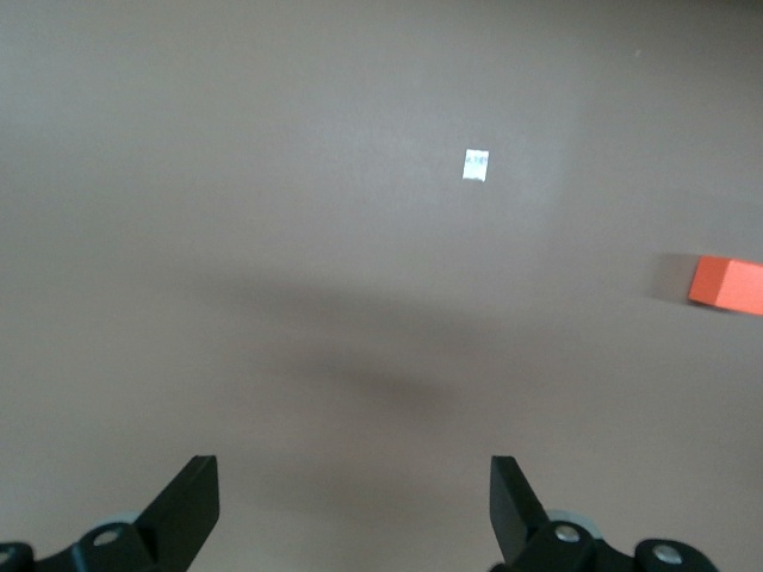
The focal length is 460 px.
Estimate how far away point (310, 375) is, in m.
0.533
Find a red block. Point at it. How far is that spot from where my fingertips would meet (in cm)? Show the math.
Where the fingertips would meet: pixel (356, 465), depth ≈ 16.4 cm
Red block: pixel (727, 283), depth ≈ 45.2 cm
Forward = object depth − fingertip depth = 45.2 − 16.4 = 28.8 cm
Right of the fingertips ≈ 34.9 cm
Down from the fingertips ≈ -7.0 cm
Distance = √(forward² + right² + down²) = √(28.8² + 34.9² + (-7.0)²) = 45.8 cm
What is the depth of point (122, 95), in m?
0.489
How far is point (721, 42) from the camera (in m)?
0.457
